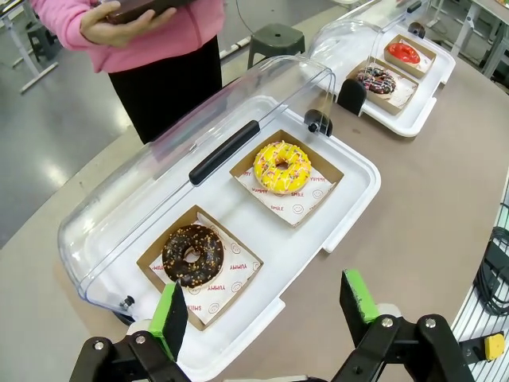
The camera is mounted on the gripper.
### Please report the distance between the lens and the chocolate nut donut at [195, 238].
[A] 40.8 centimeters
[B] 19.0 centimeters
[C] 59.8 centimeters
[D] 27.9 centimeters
A

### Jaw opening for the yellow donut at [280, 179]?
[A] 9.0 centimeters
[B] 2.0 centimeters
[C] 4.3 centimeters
A

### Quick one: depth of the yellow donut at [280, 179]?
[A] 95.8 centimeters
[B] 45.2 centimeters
B

